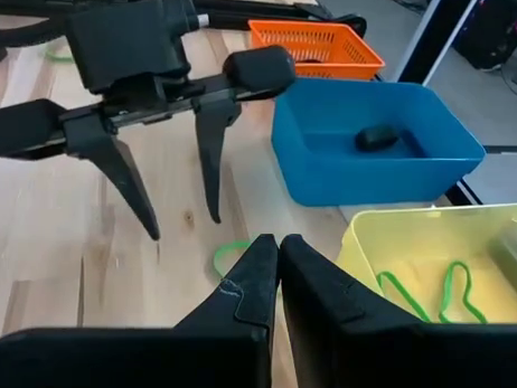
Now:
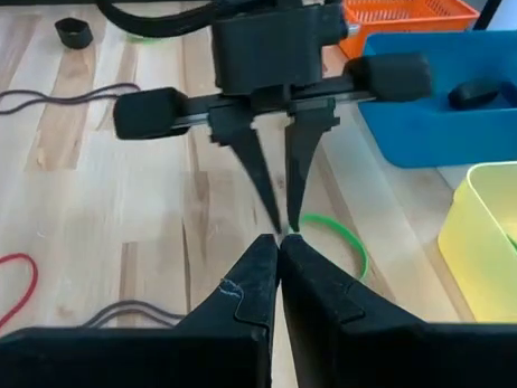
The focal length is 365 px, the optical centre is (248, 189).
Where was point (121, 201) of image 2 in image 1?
[16, 235]
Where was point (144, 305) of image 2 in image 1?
hidden
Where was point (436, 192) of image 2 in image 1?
[336, 229]
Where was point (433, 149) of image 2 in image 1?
[334, 190]
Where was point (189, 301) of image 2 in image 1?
hidden
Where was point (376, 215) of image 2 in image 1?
hidden
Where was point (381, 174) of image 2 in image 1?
[287, 212]
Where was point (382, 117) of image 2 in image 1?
[290, 158]
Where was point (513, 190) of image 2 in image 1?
[396, 234]
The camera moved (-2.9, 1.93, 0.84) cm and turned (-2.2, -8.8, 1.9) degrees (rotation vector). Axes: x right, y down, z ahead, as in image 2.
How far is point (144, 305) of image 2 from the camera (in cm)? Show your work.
Same point in image 1: hidden, so can't triangulate
Estimated depth ≈ 23.3 cm
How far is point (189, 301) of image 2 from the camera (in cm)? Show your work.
Same point in image 1: hidden, so can't triangulate
Estimated depth ≈ 23.6 cm
